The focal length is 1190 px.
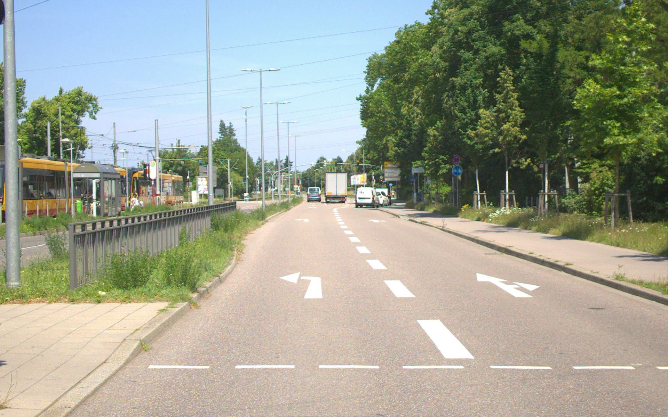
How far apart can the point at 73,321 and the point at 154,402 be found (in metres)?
4.40

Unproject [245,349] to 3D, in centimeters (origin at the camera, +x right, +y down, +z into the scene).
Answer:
(-81, 136, 1120)

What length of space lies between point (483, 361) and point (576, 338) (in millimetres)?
2012

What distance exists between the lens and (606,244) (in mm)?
28474

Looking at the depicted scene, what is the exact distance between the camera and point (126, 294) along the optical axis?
49.4 feet

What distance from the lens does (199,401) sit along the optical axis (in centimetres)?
850

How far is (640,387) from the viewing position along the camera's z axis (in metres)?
9.10

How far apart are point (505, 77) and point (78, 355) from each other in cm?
5117

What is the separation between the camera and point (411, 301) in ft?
52.1

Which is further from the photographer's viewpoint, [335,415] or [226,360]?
[226,360]

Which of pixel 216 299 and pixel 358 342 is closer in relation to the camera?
pixel 358 342

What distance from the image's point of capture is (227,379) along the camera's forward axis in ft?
30.9

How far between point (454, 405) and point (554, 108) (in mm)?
33608

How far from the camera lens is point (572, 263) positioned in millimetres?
22604

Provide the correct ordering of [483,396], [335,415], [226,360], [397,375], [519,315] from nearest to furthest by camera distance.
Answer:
[335,415], [483,396], [397,375], [226,360], [519,315]

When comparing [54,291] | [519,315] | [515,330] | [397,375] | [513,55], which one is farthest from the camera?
[513,55]

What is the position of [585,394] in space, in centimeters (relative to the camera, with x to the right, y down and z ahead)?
(189, 141, 887)

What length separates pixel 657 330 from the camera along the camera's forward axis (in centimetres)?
1271

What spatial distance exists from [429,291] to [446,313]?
3.11 m

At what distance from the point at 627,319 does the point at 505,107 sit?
1829 inches

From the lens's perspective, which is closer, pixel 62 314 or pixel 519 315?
pixel 62 314

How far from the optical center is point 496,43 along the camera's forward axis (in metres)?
59.2

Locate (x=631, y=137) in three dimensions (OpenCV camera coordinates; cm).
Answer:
(757, -169, 3006)
